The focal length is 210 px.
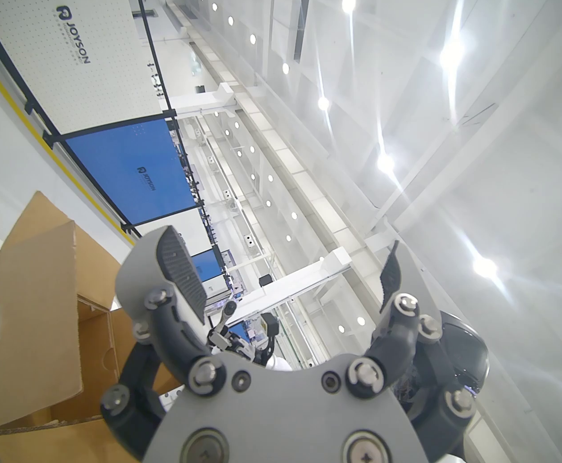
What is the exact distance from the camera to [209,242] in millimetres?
4314

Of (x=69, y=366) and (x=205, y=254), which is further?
(x=205, y=254)

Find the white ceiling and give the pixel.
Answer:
(443, 219)

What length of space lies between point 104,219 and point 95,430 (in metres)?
2.845

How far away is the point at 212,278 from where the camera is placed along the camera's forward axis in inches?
217.65

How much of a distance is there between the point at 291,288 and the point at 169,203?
377.5 cm

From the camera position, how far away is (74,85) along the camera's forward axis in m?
1.637

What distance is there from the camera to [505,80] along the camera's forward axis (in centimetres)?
254.2

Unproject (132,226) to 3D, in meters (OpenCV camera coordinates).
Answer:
(-2.105, -0.066, 2.995)

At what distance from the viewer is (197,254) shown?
174.12 inches

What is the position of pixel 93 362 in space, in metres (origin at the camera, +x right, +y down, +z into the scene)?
(-0.413, 0.287, 0.445)

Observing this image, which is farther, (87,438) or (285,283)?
(285,283)

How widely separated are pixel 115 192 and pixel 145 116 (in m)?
1.016

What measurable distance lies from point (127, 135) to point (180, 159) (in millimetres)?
595

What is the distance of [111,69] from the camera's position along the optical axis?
5.515 ft

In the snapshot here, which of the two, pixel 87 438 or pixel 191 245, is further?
pixel 191 245

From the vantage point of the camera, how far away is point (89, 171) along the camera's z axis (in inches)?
86.27

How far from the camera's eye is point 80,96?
1707 mm
